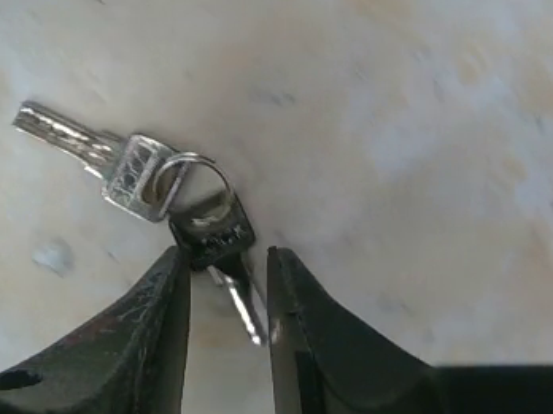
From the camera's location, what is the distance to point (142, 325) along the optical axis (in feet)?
0.312

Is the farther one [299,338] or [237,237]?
[237,237]

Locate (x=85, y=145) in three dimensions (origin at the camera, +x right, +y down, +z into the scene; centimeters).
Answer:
(-4.4, -1.4, 14.2)

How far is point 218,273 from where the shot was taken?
0.153 m

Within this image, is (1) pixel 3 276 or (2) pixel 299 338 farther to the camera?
(1) pixel 3 276

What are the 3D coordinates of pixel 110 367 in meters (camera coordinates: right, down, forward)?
(-0.021, 0.020, 0.079)

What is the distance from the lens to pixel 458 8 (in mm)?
145

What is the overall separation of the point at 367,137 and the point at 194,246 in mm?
49

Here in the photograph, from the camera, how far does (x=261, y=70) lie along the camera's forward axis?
14.3 centimetres

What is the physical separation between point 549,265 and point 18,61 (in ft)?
0.459

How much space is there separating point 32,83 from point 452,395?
4.90 inches

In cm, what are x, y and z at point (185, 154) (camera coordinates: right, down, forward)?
(-2.1, -1.2, 14.5)

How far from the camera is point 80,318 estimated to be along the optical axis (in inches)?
5.99

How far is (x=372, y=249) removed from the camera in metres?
0.157

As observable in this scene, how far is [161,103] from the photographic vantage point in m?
0.142

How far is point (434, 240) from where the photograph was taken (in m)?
0.159

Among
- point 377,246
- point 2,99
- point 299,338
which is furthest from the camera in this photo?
point 377,246

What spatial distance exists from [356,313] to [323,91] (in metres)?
0.057

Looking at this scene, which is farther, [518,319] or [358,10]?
[518,319]

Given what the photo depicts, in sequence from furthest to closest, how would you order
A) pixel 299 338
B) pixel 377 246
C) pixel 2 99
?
1. pixel 377 246
2. pixel 2 99
3. pixel 299 338

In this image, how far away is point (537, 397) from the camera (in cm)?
3.5

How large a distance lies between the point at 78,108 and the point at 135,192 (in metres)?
0.023

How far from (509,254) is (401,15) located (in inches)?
2.64
